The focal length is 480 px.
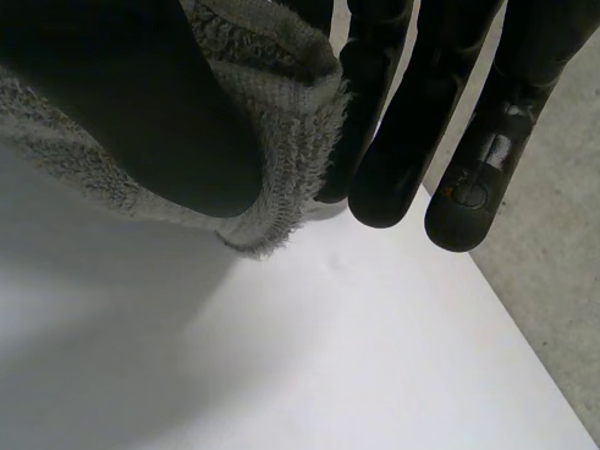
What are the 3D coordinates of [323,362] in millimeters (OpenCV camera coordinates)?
(15, 90, 314)

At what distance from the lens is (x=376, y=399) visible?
1.092 feet

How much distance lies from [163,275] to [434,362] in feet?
0.876

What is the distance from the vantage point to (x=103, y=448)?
19.3cm

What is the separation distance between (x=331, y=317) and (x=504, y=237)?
40.1 centimetres

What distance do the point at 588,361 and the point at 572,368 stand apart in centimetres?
2.2

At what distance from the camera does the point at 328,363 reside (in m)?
0.317

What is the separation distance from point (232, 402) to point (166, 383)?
0.038 meters

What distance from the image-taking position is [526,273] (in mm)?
641

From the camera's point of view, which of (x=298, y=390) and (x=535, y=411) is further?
(x=535, y=411)

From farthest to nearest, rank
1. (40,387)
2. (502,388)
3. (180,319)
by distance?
(502,388), (180,319), (40,387)

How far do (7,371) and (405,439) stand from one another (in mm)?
254

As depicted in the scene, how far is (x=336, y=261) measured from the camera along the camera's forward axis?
396mm

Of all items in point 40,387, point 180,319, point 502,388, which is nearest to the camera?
point 40,387

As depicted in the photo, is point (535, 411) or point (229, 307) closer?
point (229, 307)

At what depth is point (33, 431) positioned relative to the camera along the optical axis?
181mm

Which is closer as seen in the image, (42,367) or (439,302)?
(42,367)

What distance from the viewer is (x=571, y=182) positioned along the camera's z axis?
0.601m

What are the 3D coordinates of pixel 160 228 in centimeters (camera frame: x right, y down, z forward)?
(-8.1, 0.2, 28.3)

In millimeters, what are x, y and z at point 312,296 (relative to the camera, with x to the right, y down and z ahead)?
(9, 52, 346)

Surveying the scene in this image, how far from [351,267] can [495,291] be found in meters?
0.349

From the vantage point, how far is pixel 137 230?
269mm

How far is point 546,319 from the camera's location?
0.632 m
